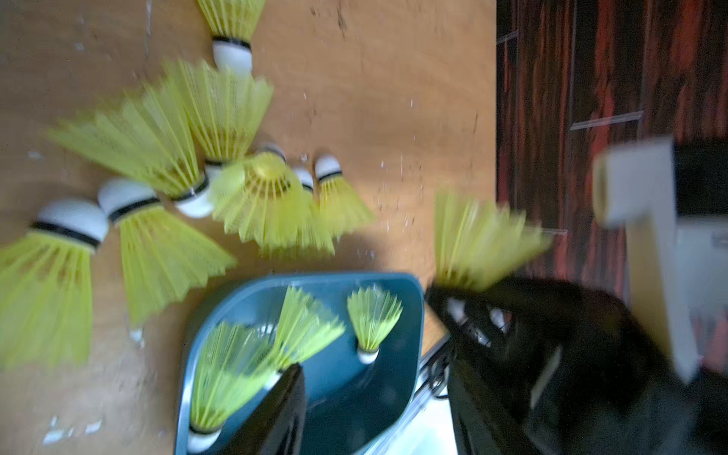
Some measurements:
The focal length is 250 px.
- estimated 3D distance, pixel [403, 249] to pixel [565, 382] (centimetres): 29
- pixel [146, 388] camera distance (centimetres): 18
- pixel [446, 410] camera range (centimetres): 51
